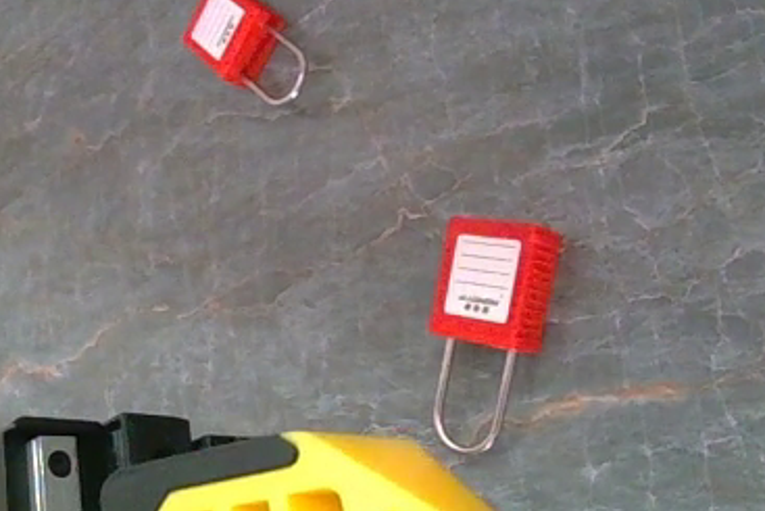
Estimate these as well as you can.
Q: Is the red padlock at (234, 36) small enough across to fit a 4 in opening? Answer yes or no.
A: Yes
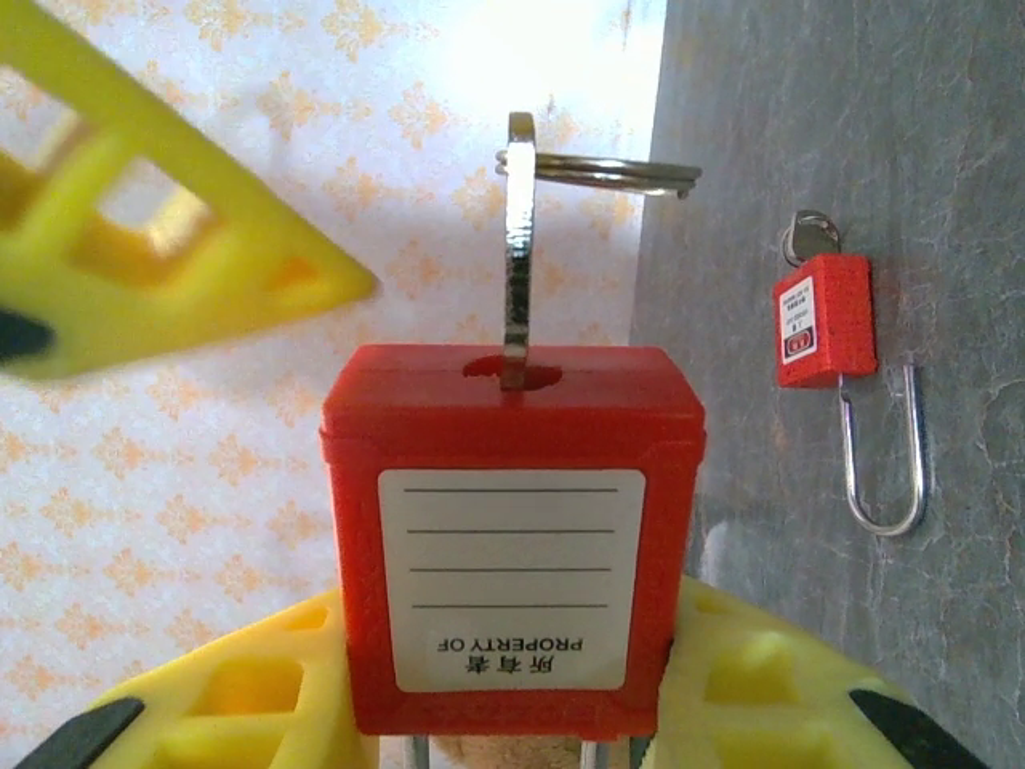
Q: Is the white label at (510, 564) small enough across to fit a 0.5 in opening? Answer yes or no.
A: No
